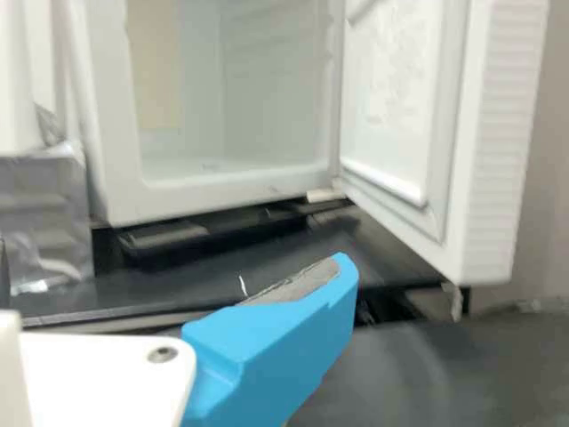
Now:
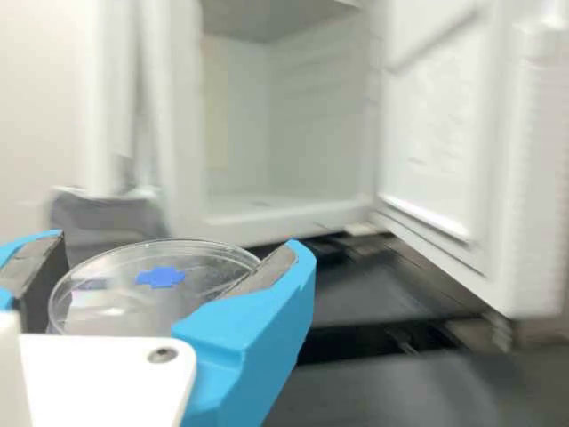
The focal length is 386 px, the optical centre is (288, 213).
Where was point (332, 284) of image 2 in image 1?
[284, 254]
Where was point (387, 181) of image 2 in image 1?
[346, 143]
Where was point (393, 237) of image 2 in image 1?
[350, 204]
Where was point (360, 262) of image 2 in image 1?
[316, 230]
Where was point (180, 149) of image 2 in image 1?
[107, 100]
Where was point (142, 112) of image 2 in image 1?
[64, 58]
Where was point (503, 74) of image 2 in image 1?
[465, 14]
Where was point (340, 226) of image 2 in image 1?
[297, 192]
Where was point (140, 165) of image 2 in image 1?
[66, 121]
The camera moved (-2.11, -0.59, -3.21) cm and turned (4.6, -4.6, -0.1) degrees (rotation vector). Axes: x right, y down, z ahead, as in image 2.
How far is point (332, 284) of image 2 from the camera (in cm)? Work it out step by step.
Same point in image 1: (284, 254)
Lens distortion: small
With the camera's turn undone = (284, 254) rotated by (-4.6, 4.6, 0.1) degrees = (315, 286)
Shift in x = 315 - 332 = -17 px
Pixels from centre = 315 - 288 = 27 px
Depth = (focal length * move right - pixels from centre * move ahead) / shift = (386 * (-2.11) - 27 * (-3.21)) / (-17) = (-814.46 - (-86.67)) / (-17) = -727.79 / (-17) = 42.8 cm
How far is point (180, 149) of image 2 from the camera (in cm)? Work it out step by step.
Same point in image 1: (107, 100)
Lens distortion: small
With the camera's turn undone = (107, 100) rotated by (-4.6, 4.6, 0.1) degrees = (147, 136)
Shift in x = 147 - 180 = -33 px
Pixels from centre = 147 - 288 = -141 px
Depth = (focal length * move right - pixels from centre * move ahead) / shift = (386 * (-2.11) - (-141) * (-3.21)) / (-33) = (-814.46 - 452.61) / (-33) = -1267.07 / (-33) = 38.4 cm
